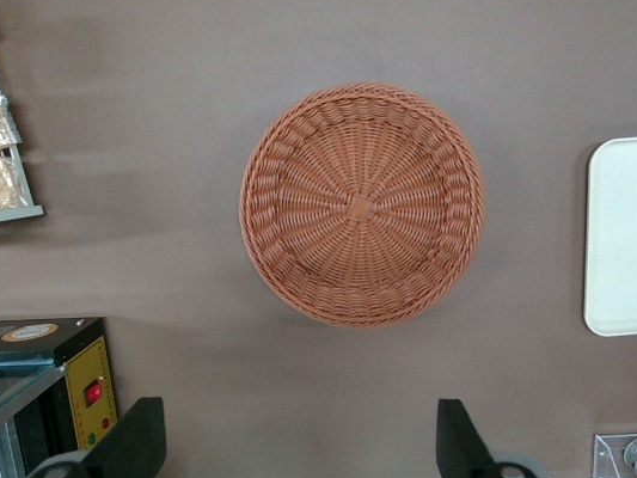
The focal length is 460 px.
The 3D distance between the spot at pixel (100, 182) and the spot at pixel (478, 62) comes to 50.7cm.
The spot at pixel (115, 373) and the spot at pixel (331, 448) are 33.2cm apart.
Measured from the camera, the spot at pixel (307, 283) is 60.3cm away.
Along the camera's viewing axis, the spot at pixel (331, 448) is 67.2cm out.
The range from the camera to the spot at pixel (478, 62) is 57.3cm.
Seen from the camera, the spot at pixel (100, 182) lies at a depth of 62.3cm.
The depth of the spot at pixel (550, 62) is 56.9cm.
